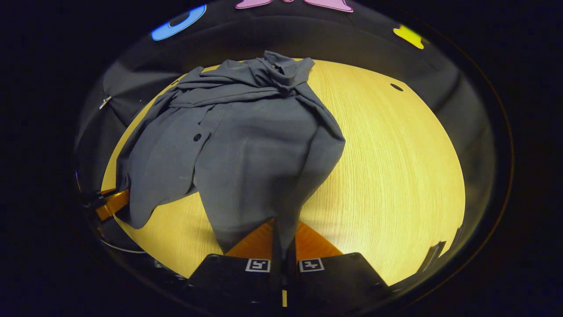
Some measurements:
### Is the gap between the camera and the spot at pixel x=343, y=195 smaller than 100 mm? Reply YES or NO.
NO

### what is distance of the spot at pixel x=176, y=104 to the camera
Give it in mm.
Close to 257 mm.

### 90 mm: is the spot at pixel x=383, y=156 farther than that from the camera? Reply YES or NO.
YES

